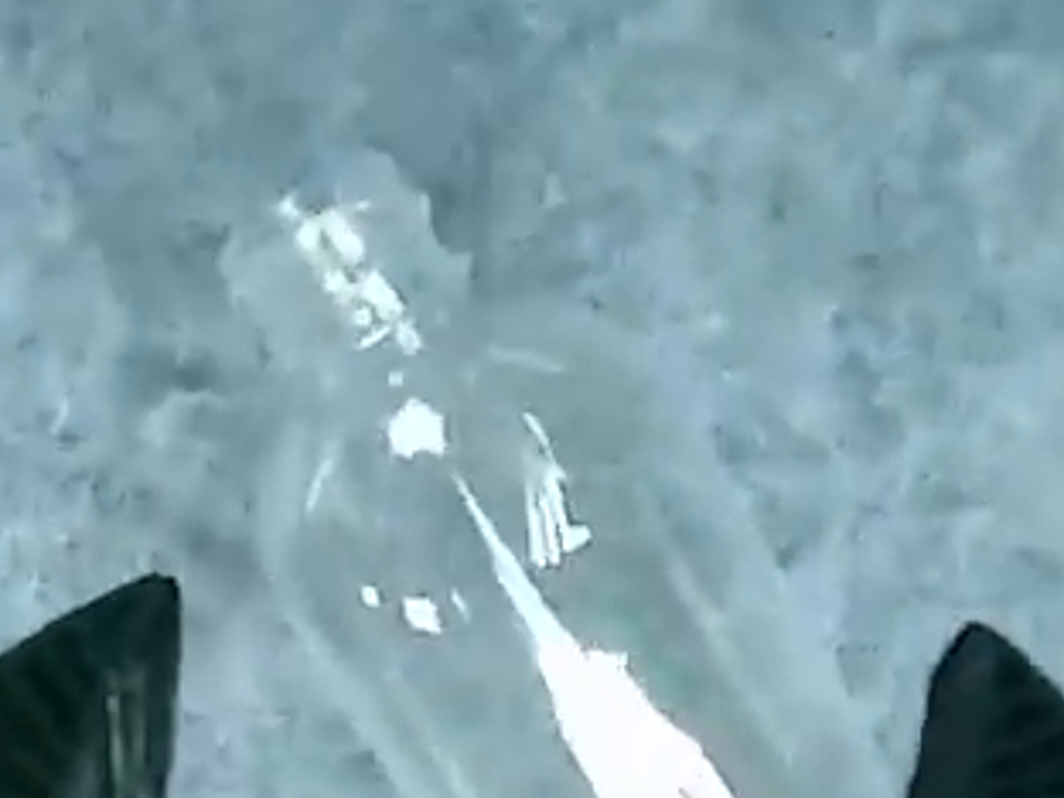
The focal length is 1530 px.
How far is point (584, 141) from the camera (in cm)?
15.1
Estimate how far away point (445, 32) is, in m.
0.149
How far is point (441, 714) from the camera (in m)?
0.170
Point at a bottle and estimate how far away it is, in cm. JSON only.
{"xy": [526, 578], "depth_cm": 15.9}
